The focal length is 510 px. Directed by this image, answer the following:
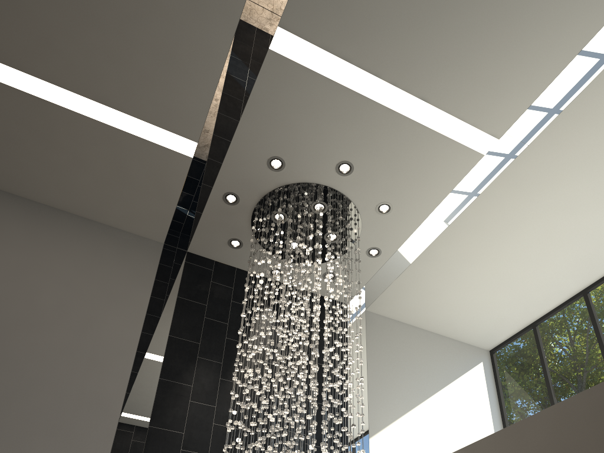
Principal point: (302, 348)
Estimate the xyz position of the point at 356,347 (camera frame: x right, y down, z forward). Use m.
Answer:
(0.74, -0.01, 6.94)

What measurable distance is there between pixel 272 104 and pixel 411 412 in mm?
4138

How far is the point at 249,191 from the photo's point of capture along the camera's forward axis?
5.62m

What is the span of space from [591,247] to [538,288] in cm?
86

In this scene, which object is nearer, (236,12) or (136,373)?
(236,12)

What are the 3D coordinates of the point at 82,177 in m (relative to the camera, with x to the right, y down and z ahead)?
(-2.40, -1.87, 5.56)

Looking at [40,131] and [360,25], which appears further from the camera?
[40,131]

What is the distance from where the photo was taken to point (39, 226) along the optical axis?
18.8 feet

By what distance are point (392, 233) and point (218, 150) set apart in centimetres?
222

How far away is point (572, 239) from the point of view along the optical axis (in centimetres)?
601

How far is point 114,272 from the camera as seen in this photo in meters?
5.87

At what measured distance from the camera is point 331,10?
4.04 metres

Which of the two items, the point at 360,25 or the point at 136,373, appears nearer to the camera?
the point at 360,25

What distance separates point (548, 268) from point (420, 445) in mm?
2776

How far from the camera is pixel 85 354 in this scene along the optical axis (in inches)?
208

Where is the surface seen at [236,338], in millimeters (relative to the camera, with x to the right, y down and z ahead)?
(-798, -119, 6170)

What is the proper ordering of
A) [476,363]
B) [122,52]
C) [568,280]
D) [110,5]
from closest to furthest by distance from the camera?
[110,5]
[122,52]
[568,280]
[476,363]

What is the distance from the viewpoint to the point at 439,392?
7216 mm

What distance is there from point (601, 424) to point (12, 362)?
508 cm

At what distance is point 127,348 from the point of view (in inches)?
217

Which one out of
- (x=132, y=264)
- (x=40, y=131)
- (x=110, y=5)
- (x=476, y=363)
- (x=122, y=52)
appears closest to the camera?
(x=110, y=5)

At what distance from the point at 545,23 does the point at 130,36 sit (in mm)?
3398

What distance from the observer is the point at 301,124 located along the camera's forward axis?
4901 millimetres
